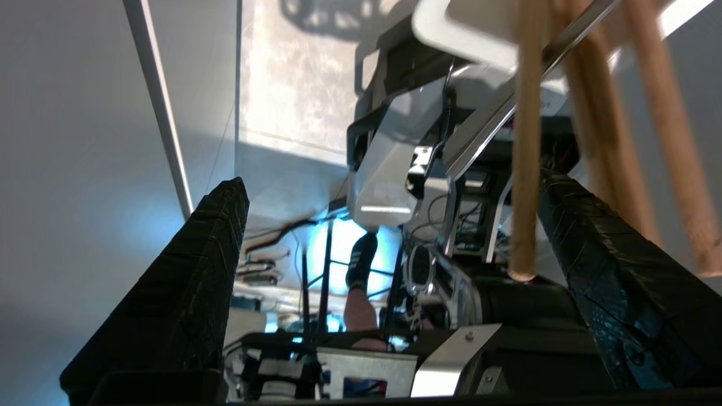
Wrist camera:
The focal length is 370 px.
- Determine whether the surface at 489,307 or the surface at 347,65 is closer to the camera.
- Pretty sure it's the surface at 489,307.
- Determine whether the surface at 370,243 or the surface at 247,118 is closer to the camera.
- Pretty sure it's the surface at 247,118.
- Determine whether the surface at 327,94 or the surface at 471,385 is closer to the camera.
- Pretty sure it's the surface at 471,385.
